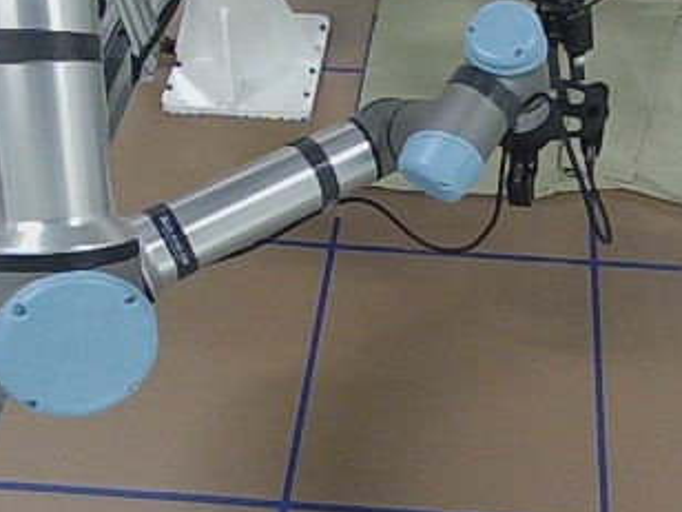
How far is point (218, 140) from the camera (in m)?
1.376
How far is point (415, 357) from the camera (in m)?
1.136
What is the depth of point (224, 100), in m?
1.406
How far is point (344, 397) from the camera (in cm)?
110.7
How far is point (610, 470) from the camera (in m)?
1.044
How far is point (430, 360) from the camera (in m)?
1.137
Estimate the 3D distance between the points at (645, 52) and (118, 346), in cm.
118.2
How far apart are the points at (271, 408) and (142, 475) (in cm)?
17.9
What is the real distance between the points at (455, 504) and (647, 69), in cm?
87.8
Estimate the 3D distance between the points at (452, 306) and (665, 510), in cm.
39.9
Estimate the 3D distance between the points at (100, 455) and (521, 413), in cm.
55.1
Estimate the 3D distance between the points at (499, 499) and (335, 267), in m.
0.427
